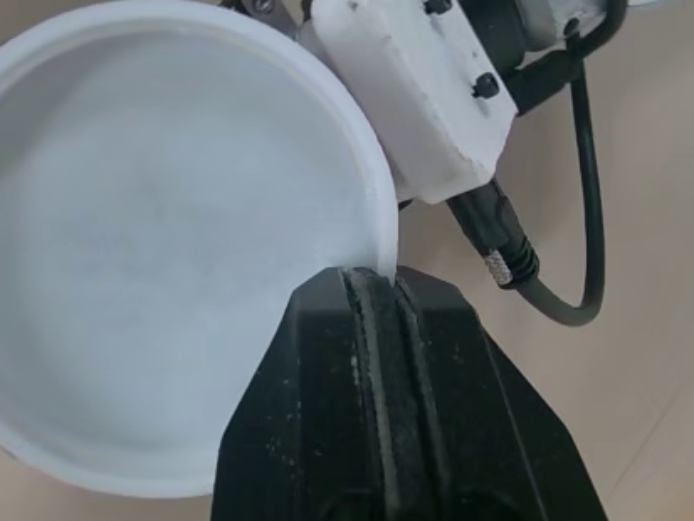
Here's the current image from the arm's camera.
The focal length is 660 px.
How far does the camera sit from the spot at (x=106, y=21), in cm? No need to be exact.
Roughly 8 cm from the viewpoint.
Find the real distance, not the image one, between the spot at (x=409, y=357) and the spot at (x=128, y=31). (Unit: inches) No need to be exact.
It's about 2 in.
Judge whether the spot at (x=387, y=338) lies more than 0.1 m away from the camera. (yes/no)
No.
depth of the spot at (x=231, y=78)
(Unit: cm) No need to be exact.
It's 9 cm away.
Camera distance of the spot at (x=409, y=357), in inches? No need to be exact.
The spot at (x=409, y=357) sits about 3 in away.
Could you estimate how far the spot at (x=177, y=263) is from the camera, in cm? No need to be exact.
About 10 cm.
